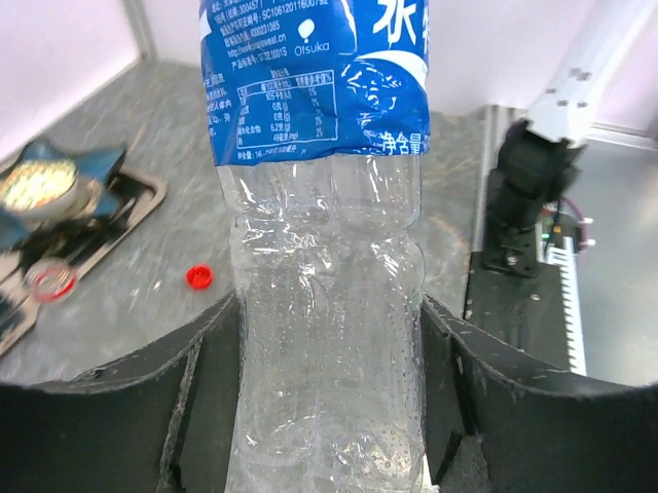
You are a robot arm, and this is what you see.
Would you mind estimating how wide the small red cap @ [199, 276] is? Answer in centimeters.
Approx. 3.0 centimeters
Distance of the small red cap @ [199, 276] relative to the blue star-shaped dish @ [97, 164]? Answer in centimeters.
Approx. 24.8 centimeters
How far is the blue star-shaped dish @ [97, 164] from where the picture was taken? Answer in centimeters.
Approx. 56.5 centimeters
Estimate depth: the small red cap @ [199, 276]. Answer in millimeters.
Approx. 478 millimeters
